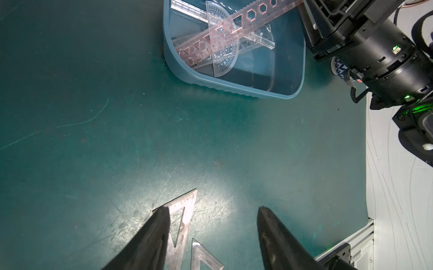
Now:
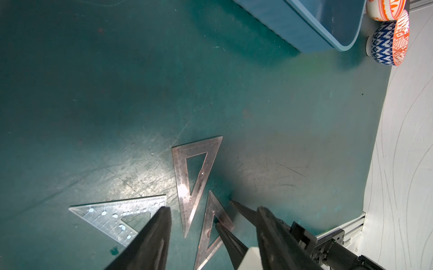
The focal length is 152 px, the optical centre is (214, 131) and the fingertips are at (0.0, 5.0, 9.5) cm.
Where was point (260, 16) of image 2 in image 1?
[214, 87]
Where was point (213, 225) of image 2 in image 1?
[200, 269]
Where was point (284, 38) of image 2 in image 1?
[241, 94]
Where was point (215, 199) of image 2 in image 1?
[199, 245]
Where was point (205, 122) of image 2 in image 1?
[180, 181]
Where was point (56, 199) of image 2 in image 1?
out of view
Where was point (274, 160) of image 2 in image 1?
[255, 195]
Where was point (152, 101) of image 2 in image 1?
[130, 179]
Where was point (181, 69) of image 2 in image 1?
[152, 146]
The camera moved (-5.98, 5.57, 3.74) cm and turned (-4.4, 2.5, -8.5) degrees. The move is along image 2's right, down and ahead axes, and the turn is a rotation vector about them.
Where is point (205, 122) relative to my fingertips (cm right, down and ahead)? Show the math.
Match in image 1: (180, 181)
Lens distortion: small, but non-square pixels can throw off triangulation
Depth by eye ≈ 19.4 cm
Right of the camera = (x - centre x) * depth / focal length = (205 - 214) * 19.4 / 152 = -1.1 cm
Down from the camera = (y - centre y) * depth / focal length = (122 - 131) * 19.4 / 152 = -1.1 cm
Offset = (right, down, depth) - fingertips = (-1.1, -1.1, 19.4) - (0.0, 5.0, 9.5) = (-1.1, -6.1, 9.9) cm
If I closed now, would that point be between the fingertips? no
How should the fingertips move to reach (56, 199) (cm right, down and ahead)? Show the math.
Match in image 1: out of view, so can't triangulate
Depth by eye ≈ 13.3 cm
Right of the camera ≈ -13.9 cm
Down from the camera ≈ 5.6 cm
Offset = (right, down, depth) - fingertips = (-13.9, 5.6, 13.3) - (0.0, 5.0, 9.5) = (-13.9, 0.6, 3.8) cm
If I closed now, would that point be between the fingertips? no
